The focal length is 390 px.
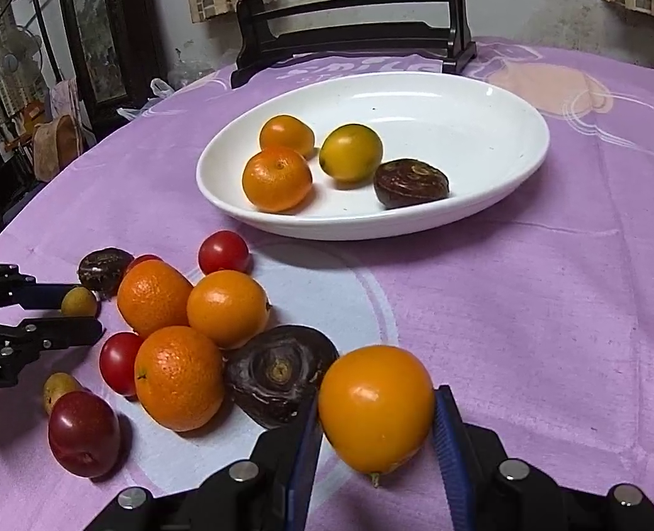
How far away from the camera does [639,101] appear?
29.7 cm

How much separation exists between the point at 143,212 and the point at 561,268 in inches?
12.48

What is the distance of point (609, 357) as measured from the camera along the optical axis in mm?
130

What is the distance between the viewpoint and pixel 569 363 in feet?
0.44

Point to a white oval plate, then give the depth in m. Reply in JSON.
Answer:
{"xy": [449, 122], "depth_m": 0.304}

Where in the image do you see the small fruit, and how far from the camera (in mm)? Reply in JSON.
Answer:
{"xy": [79, 301], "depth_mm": 216}

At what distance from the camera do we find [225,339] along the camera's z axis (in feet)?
0.54

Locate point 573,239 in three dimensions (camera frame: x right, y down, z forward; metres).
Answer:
(0.138, -0.017, 0.186)

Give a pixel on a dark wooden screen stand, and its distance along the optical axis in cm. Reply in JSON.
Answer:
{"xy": [348, 34], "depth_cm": 51.1}

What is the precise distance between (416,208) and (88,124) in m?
2.13

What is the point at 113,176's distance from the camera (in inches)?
15.42

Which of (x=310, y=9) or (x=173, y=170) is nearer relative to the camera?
(x=173, y=170)

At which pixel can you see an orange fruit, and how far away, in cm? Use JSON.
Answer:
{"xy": [376, 408], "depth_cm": 9.7}

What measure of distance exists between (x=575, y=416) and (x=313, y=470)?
102 millimetres

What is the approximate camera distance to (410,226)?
0.18 metres

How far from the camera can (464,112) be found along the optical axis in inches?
11.94

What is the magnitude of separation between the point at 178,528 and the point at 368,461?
2.21 inches

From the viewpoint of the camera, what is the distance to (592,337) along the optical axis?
0.14 m

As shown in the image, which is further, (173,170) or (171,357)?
(173,170)

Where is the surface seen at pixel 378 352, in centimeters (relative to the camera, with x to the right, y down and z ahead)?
(1.5, 2.5, 10.9)

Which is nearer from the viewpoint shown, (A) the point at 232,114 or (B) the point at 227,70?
(A) the point at 232,114
